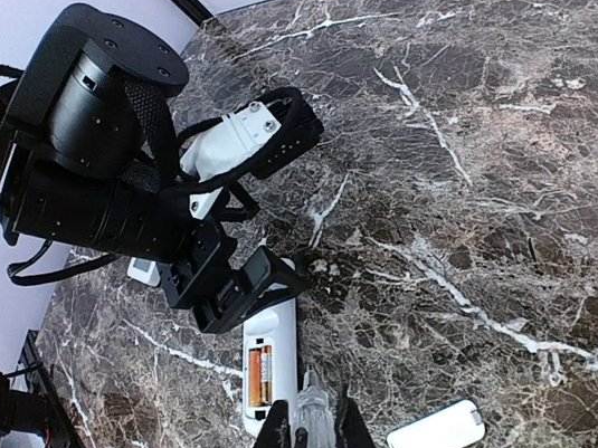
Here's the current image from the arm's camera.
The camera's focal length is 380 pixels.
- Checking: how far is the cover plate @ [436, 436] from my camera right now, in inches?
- 7.8 in
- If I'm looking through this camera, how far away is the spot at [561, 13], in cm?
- 25.9 cm
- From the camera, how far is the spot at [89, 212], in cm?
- 18.1 cm
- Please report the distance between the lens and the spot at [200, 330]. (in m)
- 0.238 m
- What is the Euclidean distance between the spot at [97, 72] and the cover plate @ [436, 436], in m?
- 0.259 m
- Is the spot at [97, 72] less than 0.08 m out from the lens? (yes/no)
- no
